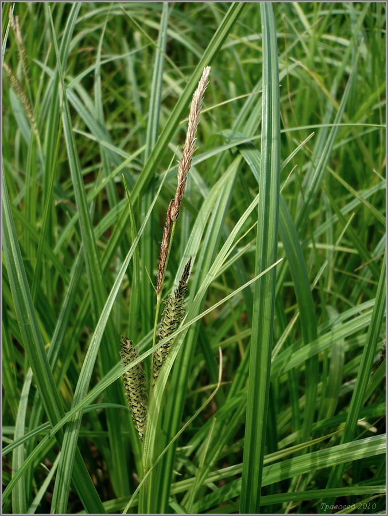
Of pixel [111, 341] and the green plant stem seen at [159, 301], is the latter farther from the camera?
Nope.

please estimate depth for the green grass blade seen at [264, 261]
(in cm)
The green grass blade seen at [264, 261] appears at a camera distance of 23.5 cm.

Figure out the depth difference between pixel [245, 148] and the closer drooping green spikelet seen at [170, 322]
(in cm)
The range offset of pixel [245, 148] beyond the drooping green spikelet seen at [170, 322] is 8.6 cm.

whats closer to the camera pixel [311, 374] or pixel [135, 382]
Checking pixel [311, 374] against pixel [135, 382], the one with less depth is pixel [135, 382].

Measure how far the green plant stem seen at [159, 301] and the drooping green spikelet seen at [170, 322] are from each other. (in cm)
As the crow flies, the green plant stem seen at [159, 301] to the drooping green spikelet seen at [170, 322] is 0.8 cm.

